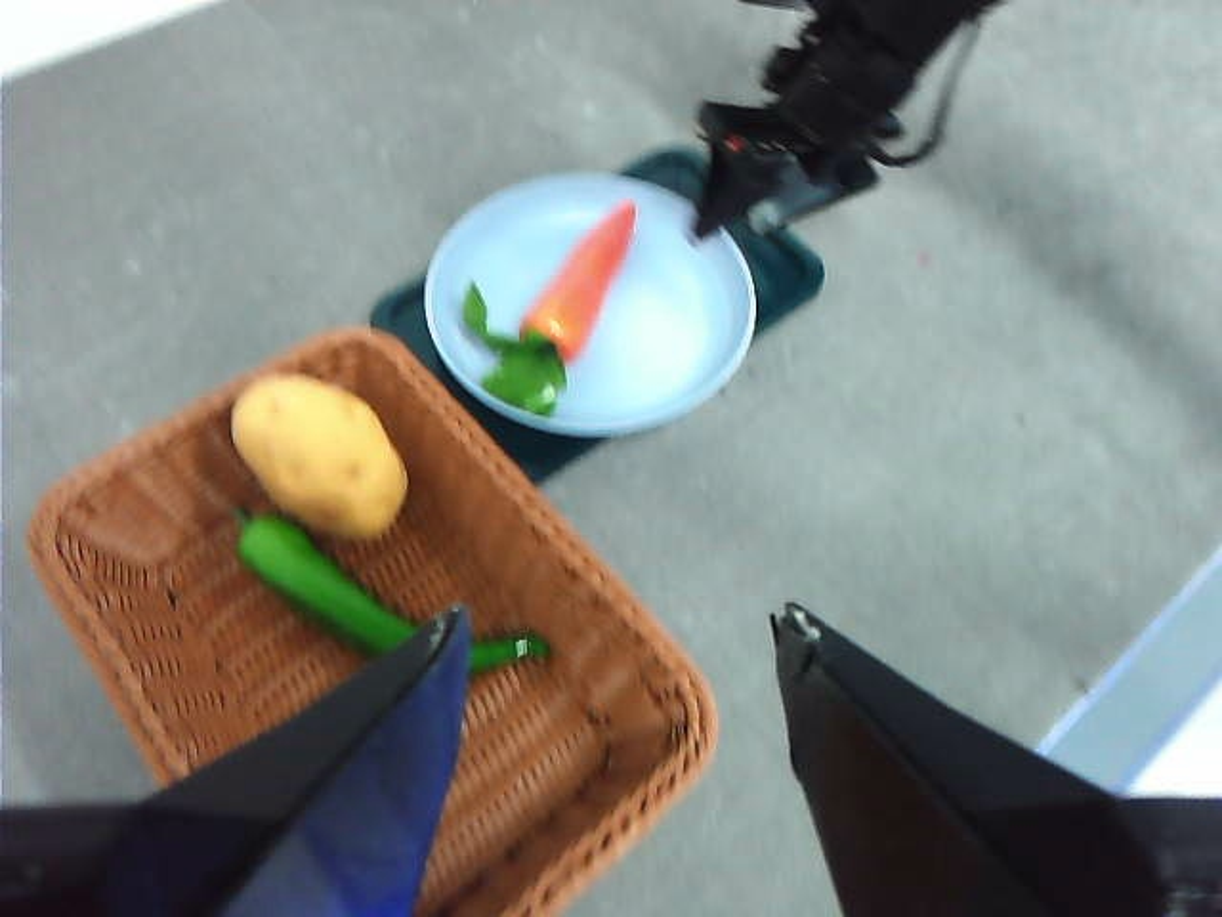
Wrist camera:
**To get the tan potato out of the picture by the shortest sideways route, do I slide it left or right?**
Left.

**In a horizontally mirrored copy of this shot, the tan potato sits on which side of the carrot, left or right?**
Right.

